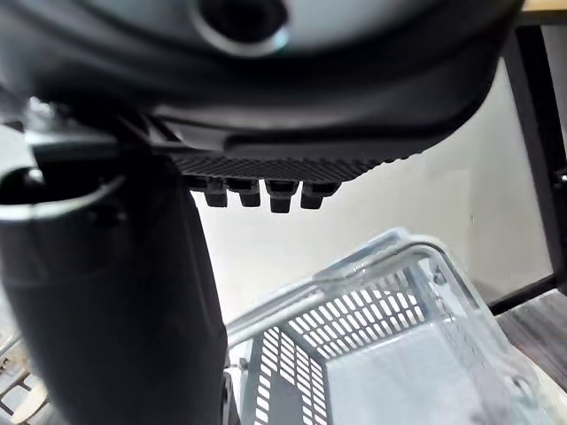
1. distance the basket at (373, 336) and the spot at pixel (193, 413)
46.4 cm
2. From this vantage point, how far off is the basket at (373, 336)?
47.2 cm
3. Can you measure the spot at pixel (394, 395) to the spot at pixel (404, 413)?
2.6 cm
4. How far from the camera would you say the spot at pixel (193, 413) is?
7.2 cm
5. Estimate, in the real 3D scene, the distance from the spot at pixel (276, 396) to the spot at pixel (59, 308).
40.8 cm
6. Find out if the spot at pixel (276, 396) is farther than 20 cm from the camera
yep
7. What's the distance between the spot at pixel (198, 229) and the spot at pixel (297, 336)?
43.9 cm
